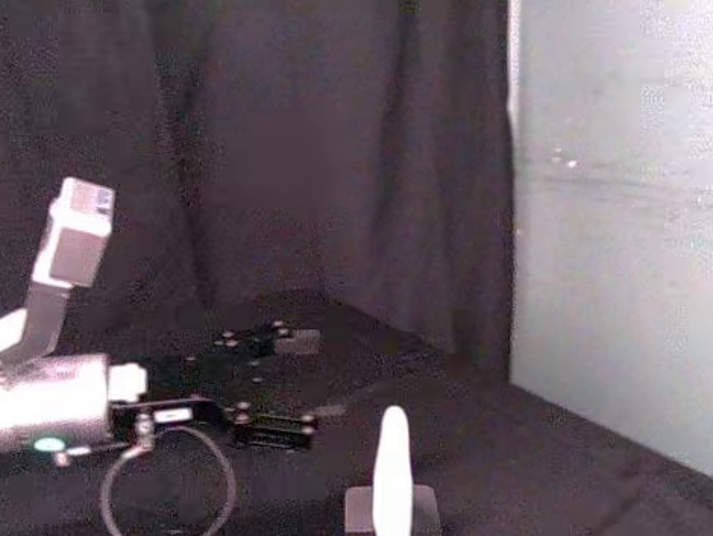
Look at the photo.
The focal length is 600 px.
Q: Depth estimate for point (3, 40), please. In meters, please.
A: 0.677 m from the camera.
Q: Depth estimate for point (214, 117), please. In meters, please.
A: 0.811 m from the camera.
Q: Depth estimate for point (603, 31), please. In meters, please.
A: 0.778 m from the camera.
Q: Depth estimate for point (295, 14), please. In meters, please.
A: 0.809 m from the camera.
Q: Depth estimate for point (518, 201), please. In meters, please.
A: 0.952 m from the camera.
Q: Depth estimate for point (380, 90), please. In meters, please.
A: 0.877 m from the camera.
